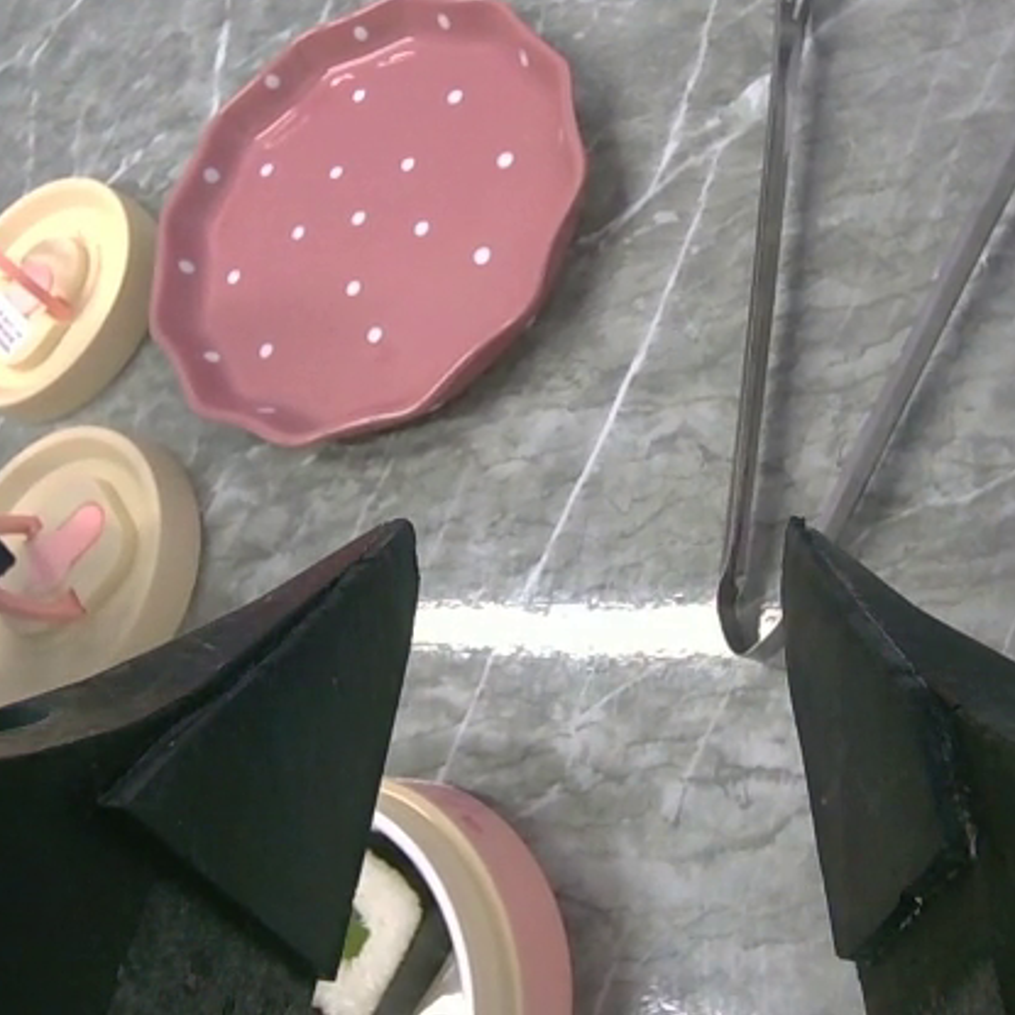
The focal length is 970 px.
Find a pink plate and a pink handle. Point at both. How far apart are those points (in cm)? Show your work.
Pink plate: at (368, 226), depth ≈ 38.1 cm
Pink handle: at (57, 309), depth ≈ 41.8 cm
Difference in the image plane ≈ 15.0 cm
Depth difference = 41.8 − 38.1 = 3.7 cm
Total distance = √(difference in the image plane² + depth difference²) = √(15.0² + 3.7²) = 15.4 cm
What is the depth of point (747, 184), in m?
0.335
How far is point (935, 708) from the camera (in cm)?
7.8
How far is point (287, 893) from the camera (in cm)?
9.5
